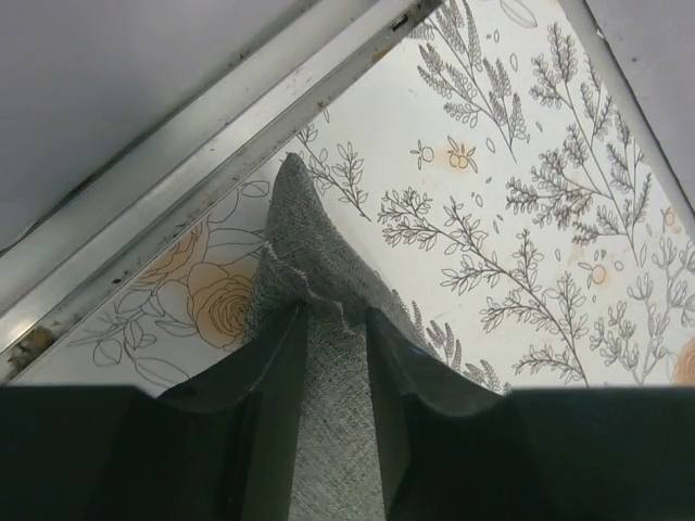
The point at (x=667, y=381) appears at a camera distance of 0.226 meters.
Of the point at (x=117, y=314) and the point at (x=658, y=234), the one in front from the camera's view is the point at (x=117, y=314).
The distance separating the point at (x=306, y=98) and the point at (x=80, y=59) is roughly 0.074 meters.
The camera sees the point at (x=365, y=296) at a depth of 0.158 meters.
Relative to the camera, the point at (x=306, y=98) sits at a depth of 0.157 meters.
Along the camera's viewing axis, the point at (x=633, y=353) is 0.216 meters out.
